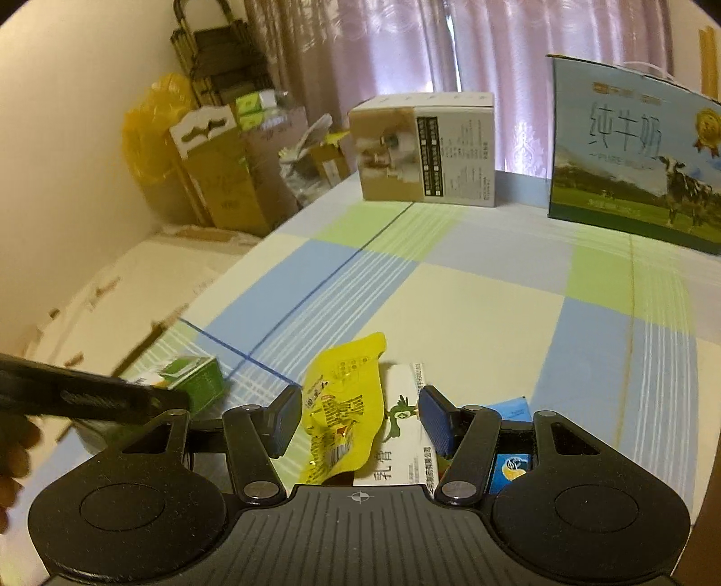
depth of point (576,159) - 29.5 cm
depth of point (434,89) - 111.5 cm
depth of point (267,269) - 37.4 cm
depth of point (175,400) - 17.8 cm
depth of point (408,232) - 37.9 cm
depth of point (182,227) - 125.6 cm
